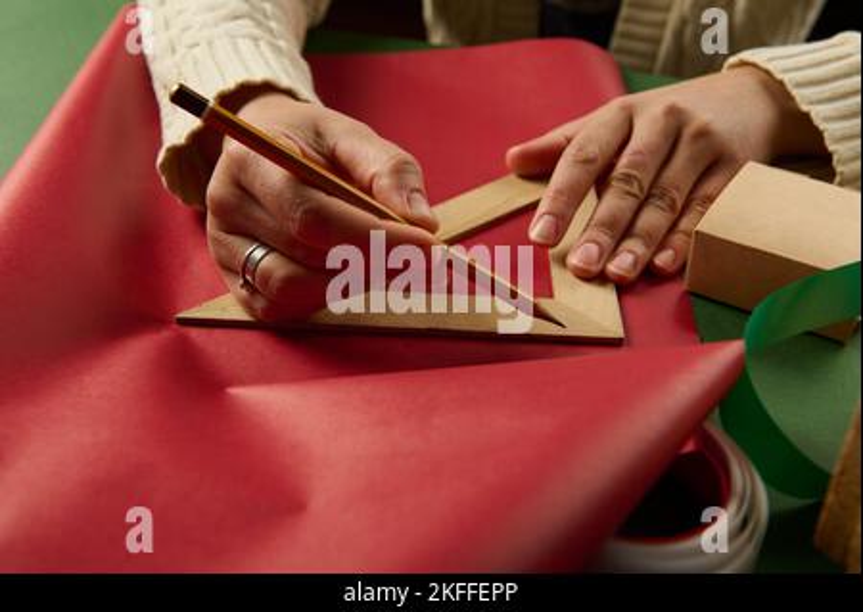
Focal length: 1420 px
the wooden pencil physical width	0.006 metres
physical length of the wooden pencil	0.171 metres
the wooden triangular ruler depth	0.645 metres
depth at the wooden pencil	0.555 metres
